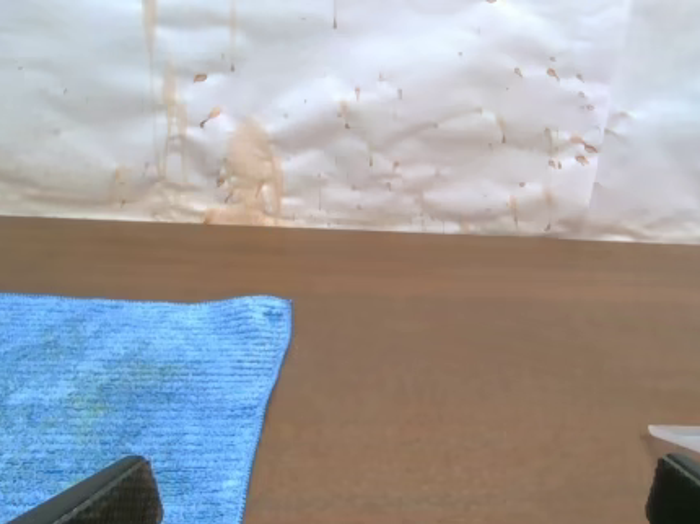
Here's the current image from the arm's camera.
How far ahead along the tool axis is the cloth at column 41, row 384 from the TCP? Give it in mm. Digits only.
Answer:
207
Based on this wrist cam shot, is the cloth left of where the TCP is now? Write 1 for yes and 0 for no.
Answer:
1
